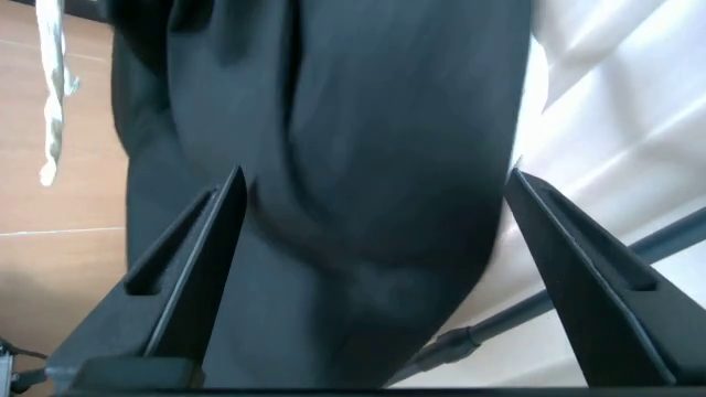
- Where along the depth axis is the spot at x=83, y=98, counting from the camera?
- Close to 51.3 inches.
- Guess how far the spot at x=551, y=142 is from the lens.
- Its depth is about 20.9 inches.
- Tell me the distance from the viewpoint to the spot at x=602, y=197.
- Roughly 19.0 inches from the viewpoint.
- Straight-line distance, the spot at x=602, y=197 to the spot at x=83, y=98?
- They're about 63.9 inches apart.
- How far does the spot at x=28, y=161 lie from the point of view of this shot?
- Roughly 42.2 inches.
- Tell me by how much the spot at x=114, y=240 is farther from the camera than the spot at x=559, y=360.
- About 20.5 inches further away.
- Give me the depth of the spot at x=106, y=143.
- Close to 49.5 inches.
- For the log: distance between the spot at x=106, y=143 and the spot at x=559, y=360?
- 58.0 inches or so.
